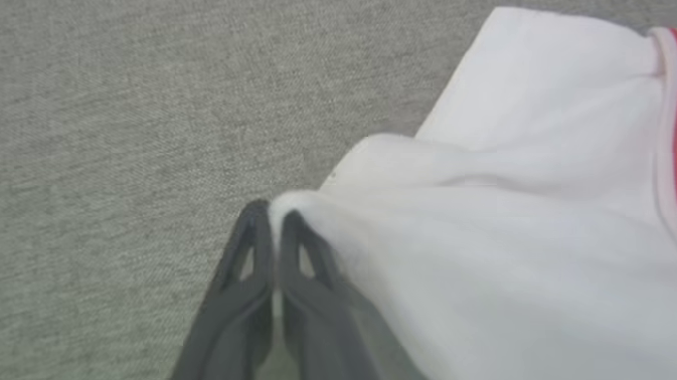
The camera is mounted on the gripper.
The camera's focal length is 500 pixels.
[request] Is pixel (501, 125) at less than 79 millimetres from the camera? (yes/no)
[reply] no
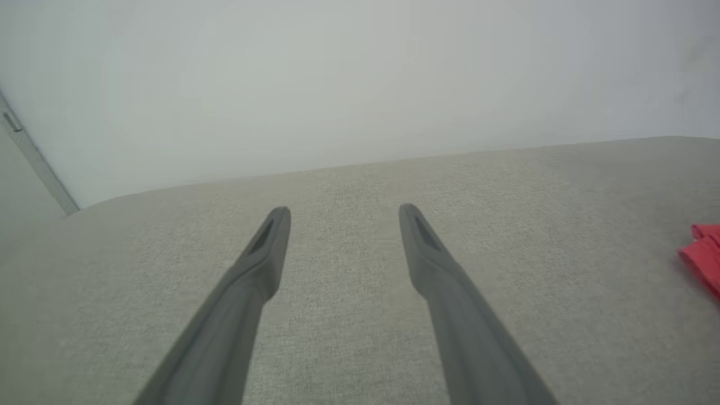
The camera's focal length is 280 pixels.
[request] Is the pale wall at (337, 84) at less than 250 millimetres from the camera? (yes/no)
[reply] no
